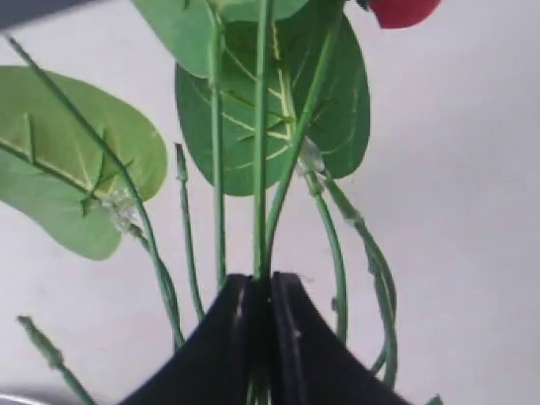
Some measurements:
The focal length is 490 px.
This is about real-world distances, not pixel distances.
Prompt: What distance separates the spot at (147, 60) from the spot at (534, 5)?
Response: Roughly 31 centimetres

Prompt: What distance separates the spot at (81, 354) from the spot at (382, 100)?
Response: Roughly 27 centimetres

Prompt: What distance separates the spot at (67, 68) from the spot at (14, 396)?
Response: Roughly 24 centimetres

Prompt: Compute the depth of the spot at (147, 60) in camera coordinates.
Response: Roughly 38 centimetres

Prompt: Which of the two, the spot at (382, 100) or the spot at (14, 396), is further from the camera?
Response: The spot at (382, 100)

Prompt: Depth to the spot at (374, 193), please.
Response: Roughly 34 centimetres

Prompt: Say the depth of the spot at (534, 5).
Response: Roughly 39 centimetres

